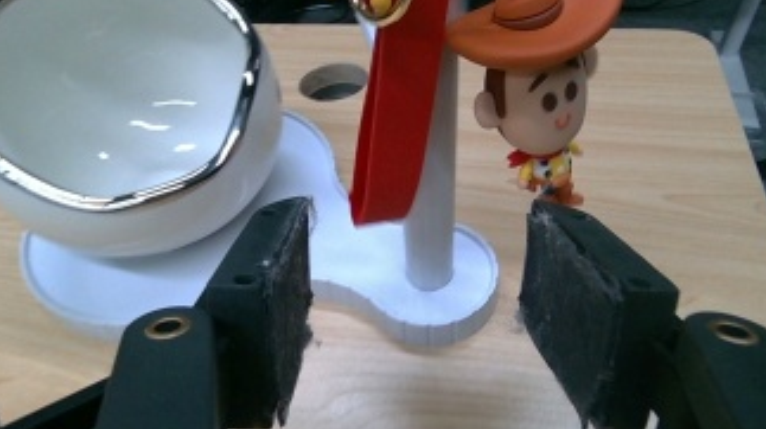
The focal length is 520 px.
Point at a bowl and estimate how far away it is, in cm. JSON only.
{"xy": [112, 110], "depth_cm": 26.7}
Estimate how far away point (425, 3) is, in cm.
13.2
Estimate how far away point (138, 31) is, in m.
0.254
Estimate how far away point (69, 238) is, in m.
0.205
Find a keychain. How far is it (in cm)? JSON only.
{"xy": [530, 36], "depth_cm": 13.8}
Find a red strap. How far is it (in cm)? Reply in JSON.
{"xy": [409, 39], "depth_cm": 13.6}
